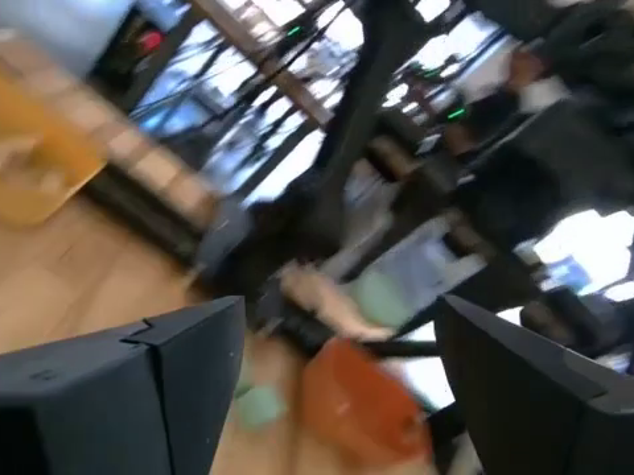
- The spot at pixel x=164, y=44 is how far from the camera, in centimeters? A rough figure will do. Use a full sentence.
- The spot at pixel x=164, y=44 sits 155 centimeters from the camera.
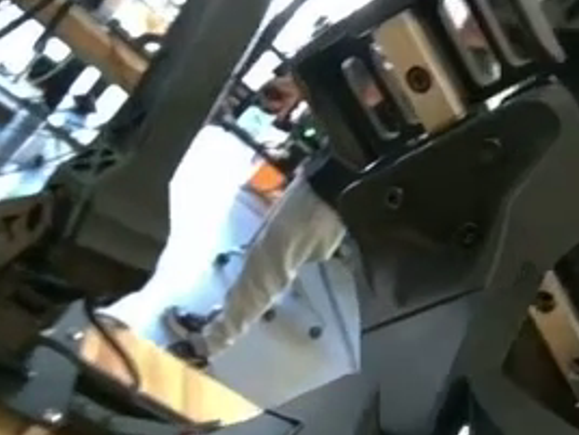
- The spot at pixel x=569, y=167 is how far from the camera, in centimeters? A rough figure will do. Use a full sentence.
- The spot at pixel x=569, y=167 sits 14 centimeters from the camera.
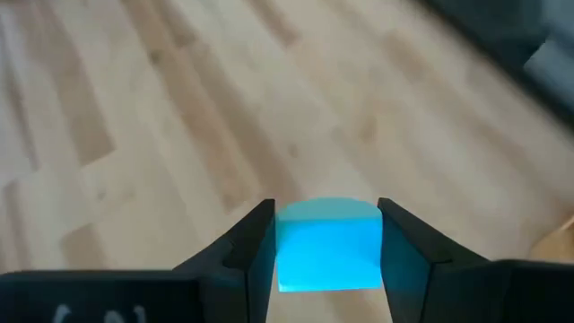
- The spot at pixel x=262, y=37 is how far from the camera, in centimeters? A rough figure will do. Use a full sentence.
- The spot at pixel x=262, y=37 sits 44 centimeters from the camera.
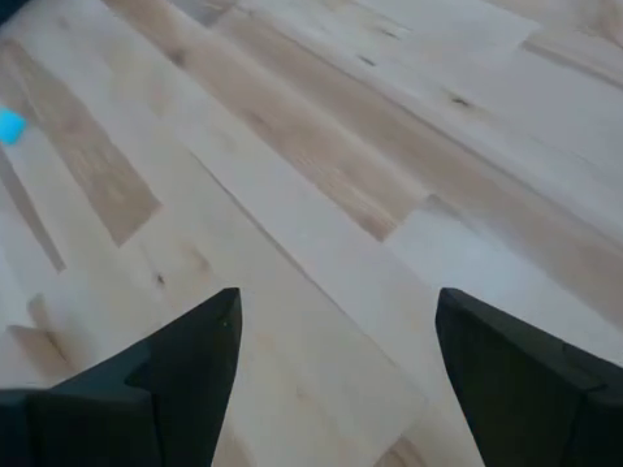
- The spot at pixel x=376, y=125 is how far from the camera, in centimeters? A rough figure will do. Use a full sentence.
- The spot at pixel x=376, y=125 sits 28 centimeters from the camera.
